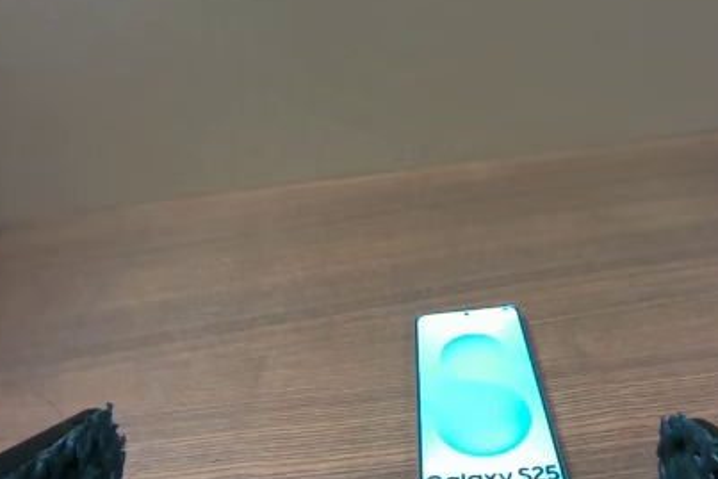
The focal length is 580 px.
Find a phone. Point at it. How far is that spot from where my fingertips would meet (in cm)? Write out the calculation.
Where the fingertips would meet: pixel (396, 443), depth ≈ 9.5 cm
Phone: pixel (490, 458), depth ≈ 28.7 cm
Ahead = object depth − fingertip depth = 28.7 − 9.5 = 19.2 cm
Right of the fingertips ≈ 4.5 cm
Down from the fingertips ≈ 7.6 cm
Distance = √(ahead² + right² + down²) = √(19.2² + 4.5² + 7.6²) = 21.1 cm
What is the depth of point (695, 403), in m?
0.307
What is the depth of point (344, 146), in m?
0.609
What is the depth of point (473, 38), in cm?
56.1
